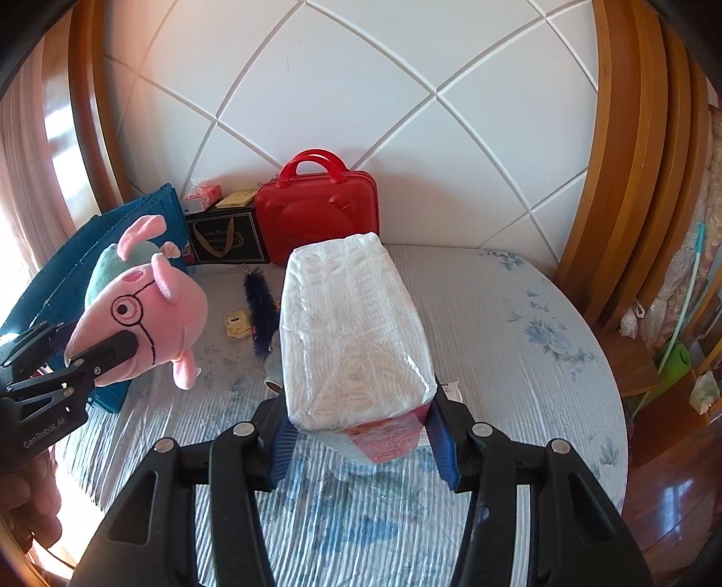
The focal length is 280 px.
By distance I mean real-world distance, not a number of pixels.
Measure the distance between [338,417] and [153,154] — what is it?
1.068 meters

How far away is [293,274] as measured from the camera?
122 mm

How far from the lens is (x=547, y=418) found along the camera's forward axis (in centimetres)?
38.6

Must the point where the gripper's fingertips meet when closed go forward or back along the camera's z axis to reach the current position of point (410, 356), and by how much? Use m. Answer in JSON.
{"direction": "back", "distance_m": 0.040}

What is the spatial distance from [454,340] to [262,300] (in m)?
0.433

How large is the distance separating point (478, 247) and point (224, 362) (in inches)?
29.90

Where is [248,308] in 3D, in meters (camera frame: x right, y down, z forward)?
(-0.266, 0.007, 0.618)

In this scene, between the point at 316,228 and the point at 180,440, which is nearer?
the point at 180,440

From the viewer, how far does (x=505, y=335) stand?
536 millimetres

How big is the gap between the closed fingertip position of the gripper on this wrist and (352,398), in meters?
0.047

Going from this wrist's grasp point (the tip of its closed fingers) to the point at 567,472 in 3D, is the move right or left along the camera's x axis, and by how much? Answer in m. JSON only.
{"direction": "right", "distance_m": 0.055}

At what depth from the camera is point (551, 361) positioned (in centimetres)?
47.2

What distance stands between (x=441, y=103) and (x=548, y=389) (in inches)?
26.79

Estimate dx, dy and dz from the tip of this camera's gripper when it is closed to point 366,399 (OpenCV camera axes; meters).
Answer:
(0.001, -0.007, -0.047)

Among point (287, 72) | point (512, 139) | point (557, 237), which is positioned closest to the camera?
point (287, 72)

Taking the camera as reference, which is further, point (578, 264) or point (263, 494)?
point (578, 264)

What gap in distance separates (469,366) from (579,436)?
0.884ft

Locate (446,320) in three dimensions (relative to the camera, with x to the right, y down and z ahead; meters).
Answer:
(0.183, 0.034, 0.581)

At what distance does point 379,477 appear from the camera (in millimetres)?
358

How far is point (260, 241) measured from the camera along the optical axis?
2.399ft

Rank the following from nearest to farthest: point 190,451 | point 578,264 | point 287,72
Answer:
point 190,451, point 287,72, point 578,264

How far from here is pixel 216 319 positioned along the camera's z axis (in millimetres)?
623

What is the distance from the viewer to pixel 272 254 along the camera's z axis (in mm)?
710

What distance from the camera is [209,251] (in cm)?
75.9

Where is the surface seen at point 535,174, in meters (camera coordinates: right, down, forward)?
(0.485, -0.364, 0.598)

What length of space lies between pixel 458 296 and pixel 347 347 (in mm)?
589

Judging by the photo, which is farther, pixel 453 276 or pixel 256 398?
pixel 453 276
